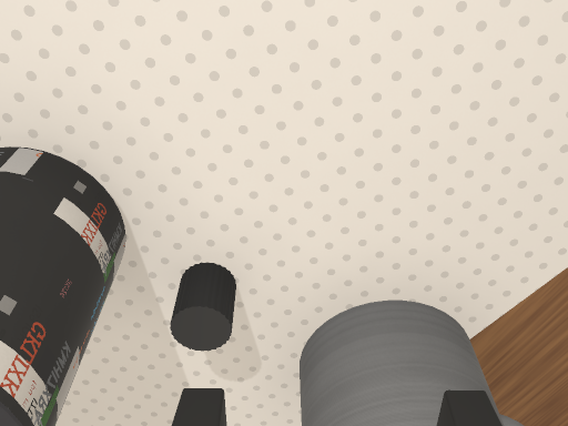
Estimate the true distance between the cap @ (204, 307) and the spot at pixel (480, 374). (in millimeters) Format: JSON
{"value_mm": 124}
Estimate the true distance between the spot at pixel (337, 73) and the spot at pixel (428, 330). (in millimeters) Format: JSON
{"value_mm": 120}
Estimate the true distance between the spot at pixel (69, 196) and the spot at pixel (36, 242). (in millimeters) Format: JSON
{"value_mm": 29}
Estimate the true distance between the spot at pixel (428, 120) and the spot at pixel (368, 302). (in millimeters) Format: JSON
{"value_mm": 92}
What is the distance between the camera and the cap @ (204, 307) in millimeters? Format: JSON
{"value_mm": 220}
